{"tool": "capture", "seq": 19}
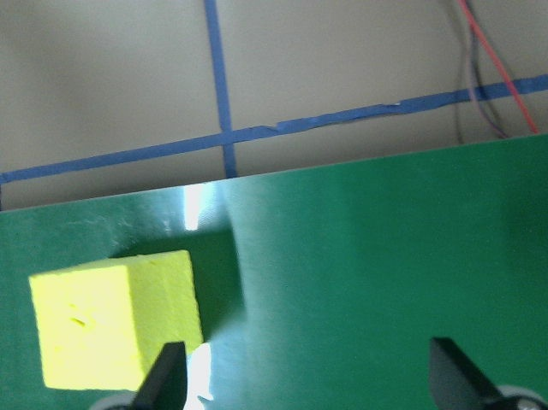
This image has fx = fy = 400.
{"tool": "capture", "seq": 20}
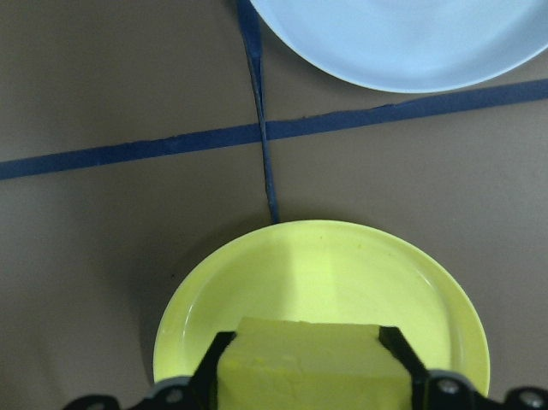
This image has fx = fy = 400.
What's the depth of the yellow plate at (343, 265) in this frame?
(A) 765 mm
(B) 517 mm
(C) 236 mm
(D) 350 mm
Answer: C
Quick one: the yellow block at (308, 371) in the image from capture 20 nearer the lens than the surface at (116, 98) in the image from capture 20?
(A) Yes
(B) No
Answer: A
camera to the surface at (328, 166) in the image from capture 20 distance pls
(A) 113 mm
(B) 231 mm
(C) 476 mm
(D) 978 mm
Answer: B
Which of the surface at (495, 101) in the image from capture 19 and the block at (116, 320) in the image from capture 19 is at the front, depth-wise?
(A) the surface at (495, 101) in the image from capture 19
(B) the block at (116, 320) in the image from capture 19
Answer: B
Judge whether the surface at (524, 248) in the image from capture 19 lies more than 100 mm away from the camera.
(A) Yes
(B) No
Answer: A
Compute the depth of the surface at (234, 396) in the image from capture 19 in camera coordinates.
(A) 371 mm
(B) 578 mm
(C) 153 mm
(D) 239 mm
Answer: D
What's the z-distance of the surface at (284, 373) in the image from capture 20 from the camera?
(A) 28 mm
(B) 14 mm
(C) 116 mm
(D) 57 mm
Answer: C
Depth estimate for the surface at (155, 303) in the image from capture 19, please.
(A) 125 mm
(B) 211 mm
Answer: B
